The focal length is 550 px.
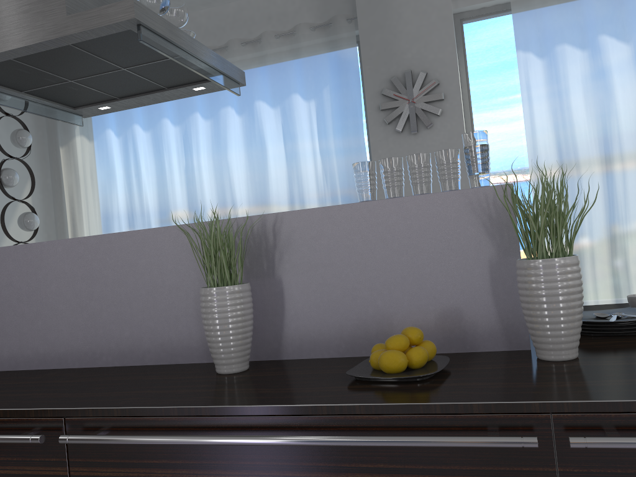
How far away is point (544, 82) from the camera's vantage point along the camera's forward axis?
4.15 meters

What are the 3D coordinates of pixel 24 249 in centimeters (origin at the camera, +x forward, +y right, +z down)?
(196, -104, 4)

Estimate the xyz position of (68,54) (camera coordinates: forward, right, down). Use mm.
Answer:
(2176, -985, -725)

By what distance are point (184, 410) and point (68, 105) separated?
7.07 ft

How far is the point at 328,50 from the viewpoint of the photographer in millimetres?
4710

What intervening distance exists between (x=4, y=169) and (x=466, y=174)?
358 centimetres

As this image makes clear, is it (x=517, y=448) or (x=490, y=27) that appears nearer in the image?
(x=517, y=448)

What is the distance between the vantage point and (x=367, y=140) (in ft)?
15.7

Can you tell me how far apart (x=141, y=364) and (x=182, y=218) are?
3397 millimetres

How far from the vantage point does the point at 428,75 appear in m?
4.36

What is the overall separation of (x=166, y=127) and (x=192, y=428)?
14.3 ft

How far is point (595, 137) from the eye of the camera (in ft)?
13.3

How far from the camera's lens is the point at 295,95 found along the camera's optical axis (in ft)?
15.8

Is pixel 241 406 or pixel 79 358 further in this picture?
pixel 79 358

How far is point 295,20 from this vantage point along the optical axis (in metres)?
4.84

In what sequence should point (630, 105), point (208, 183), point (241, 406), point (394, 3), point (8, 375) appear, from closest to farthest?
point (241, 406) < point (8, 375) < point (630, 105) < point (394, 3) < point (208, 183)

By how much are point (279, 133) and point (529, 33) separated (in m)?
2.13

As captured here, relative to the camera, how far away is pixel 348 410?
1126mm

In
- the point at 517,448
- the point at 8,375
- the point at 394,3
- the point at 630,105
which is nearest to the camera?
the point at 517,448

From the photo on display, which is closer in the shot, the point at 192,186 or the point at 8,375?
the point at 8,375

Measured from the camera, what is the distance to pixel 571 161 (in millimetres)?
4141

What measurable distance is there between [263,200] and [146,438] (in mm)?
3741

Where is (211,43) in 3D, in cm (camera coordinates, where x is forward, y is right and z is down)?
(508, -98, -180)
